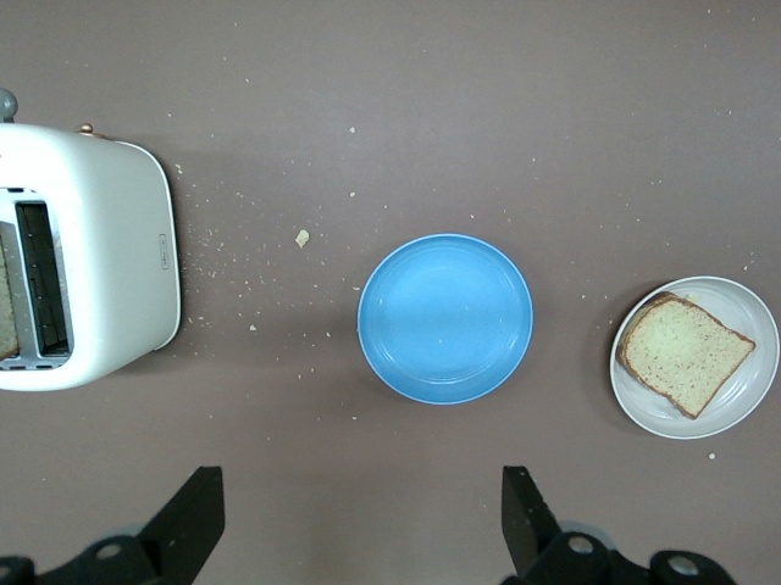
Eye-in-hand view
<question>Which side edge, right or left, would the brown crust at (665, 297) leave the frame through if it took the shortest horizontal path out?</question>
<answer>Right</answer>
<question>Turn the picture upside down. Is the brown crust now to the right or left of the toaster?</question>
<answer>Left</answer>
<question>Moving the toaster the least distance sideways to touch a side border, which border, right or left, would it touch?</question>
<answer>Left</answer>
